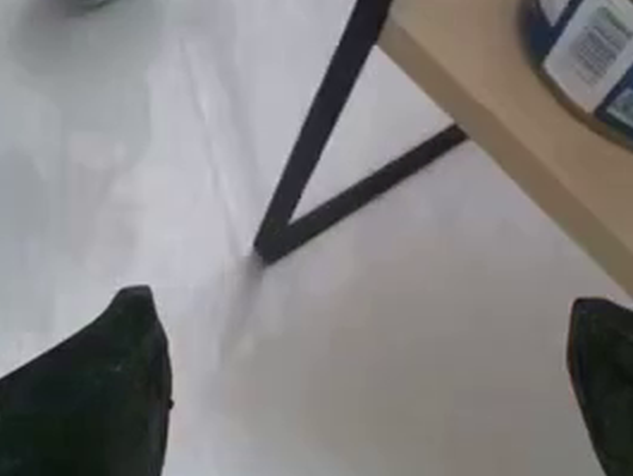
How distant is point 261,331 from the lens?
1.059 ft

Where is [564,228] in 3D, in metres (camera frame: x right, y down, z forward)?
(0.066, -0.003, 0.209)

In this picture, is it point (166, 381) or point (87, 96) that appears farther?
point (87, 96)

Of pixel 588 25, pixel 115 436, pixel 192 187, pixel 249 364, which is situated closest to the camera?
pixel 115 436

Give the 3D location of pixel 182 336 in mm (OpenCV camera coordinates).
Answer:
(-54, 39, 312)

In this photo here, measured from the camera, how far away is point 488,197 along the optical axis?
0.396 metres

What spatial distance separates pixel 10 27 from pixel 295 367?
21.9 cm

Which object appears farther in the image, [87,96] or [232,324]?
[87,96]

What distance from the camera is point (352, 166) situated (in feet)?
1.256

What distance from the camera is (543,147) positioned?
208 mm

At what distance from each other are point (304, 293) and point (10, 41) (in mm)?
189

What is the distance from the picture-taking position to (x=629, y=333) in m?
0.093

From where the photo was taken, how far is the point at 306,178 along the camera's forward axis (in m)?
0.289

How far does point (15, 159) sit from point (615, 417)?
0.977 feet

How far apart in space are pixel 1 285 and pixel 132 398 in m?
0.241

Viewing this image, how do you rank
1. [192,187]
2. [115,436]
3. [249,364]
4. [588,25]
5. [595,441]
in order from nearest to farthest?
[115,436]
[595,441]
[588,25]
[249,364]
[192,187]

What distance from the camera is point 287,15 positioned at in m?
0.431

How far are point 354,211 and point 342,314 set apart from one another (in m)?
0.056

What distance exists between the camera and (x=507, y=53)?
0.727 feet

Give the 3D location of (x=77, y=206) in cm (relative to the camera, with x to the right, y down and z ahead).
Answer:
(-10.2, -1.4, 33.0)

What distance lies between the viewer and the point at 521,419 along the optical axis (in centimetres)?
33.2

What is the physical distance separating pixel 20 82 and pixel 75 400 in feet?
1.050

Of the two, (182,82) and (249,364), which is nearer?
(249,364)
